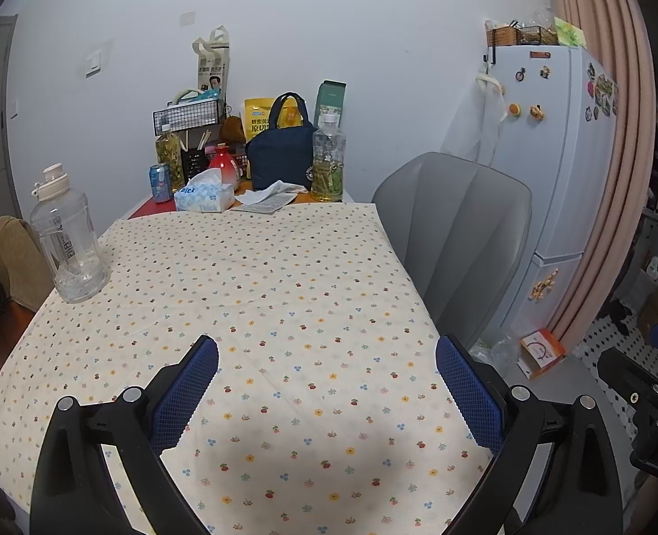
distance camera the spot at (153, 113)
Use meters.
0.728
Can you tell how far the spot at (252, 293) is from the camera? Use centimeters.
39.0
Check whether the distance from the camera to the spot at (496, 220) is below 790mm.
yes
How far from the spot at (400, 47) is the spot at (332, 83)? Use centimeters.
36.8
